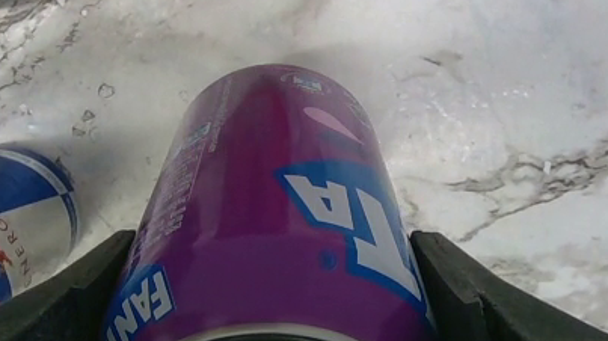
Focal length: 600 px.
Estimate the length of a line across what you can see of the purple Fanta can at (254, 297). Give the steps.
Real span ≈ 5.6 cm
Opposite edges: (113, 297), (424, 297)
Apparent span = 424 − 113 = 311 px
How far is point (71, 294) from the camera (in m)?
0.103
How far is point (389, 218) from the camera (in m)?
0.127
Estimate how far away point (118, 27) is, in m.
0.210
